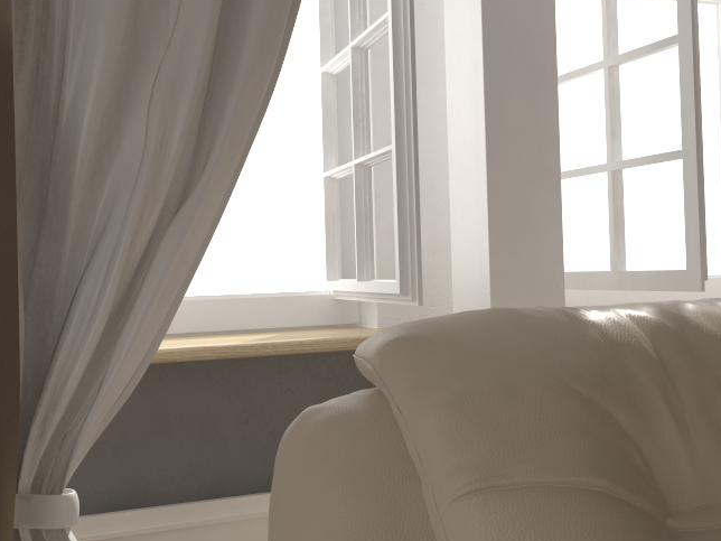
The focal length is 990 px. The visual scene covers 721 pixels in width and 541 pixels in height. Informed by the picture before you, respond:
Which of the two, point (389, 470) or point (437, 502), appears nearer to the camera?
point (437, 502)

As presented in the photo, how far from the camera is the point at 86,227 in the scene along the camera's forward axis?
1.67 m

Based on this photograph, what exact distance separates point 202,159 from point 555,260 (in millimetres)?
961

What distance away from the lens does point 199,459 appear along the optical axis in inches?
94.5

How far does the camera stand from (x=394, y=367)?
118 centimetres

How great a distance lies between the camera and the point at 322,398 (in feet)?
8.22

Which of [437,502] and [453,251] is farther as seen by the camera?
[453,251]

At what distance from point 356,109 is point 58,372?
0.99m

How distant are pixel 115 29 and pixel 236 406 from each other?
1.08 m

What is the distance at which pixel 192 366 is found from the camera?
94.3 inches

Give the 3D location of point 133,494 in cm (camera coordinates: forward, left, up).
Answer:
(235, 52, -51)

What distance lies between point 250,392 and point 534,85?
100 centimetres

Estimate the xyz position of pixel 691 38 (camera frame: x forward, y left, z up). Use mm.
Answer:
(2210, -758, 532)

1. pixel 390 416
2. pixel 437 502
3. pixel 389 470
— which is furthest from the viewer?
pixel 390 416

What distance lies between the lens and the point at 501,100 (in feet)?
7.47

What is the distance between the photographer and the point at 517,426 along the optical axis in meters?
1.05

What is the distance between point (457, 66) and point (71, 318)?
3.89ft

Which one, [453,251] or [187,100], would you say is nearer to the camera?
[187,100]

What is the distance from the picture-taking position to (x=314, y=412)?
1272 mm

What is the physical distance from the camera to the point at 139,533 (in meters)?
2.23

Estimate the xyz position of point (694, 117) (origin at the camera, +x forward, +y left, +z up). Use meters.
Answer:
(2.21, -0.76, 0.35)

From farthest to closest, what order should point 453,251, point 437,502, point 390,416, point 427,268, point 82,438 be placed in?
1. point 427,268
2. point 453,251
3. point 82,438
4. point 390,416
5. point 437,502

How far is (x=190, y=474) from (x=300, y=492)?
1280 mm
